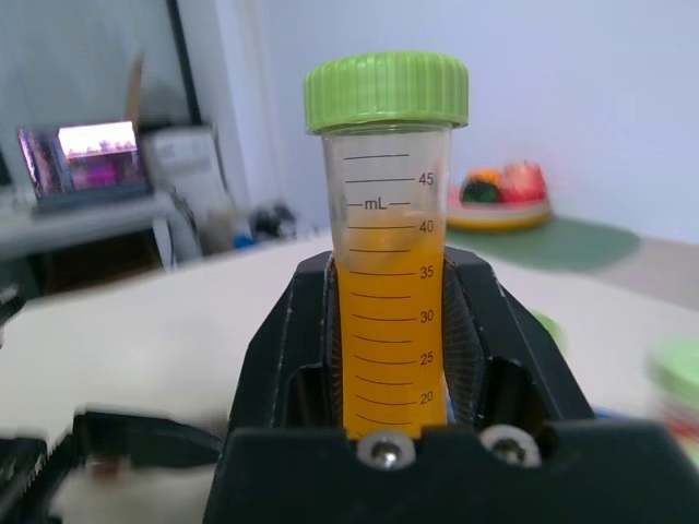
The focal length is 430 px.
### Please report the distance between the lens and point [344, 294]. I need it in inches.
3.6in

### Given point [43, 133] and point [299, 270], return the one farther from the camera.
point [43, 133]

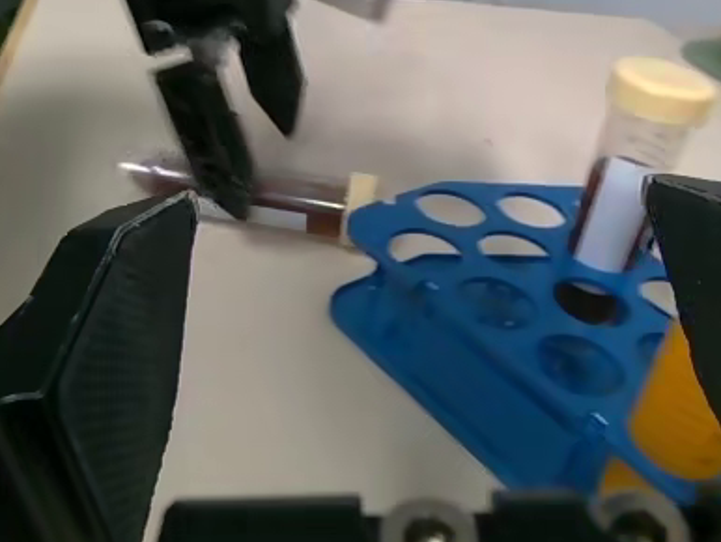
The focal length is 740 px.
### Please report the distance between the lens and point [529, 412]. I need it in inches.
8.8in

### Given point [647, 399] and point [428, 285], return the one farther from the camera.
point [428, 285]

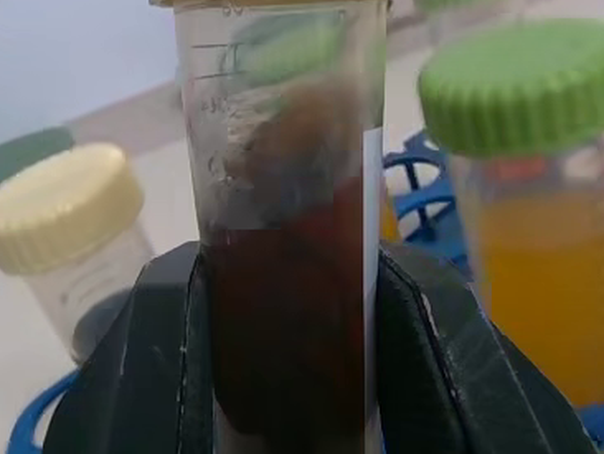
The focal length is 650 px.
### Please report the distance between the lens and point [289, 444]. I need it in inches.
3.4in

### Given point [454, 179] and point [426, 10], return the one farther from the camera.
point [426, 10]

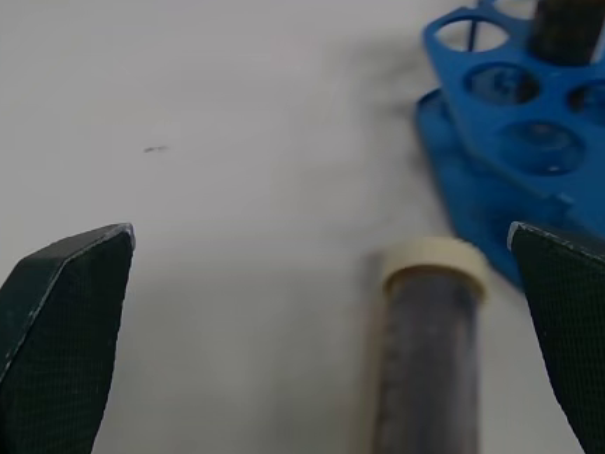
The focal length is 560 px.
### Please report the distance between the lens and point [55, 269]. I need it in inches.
2.8in

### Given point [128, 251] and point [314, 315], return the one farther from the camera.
point [314, 315]

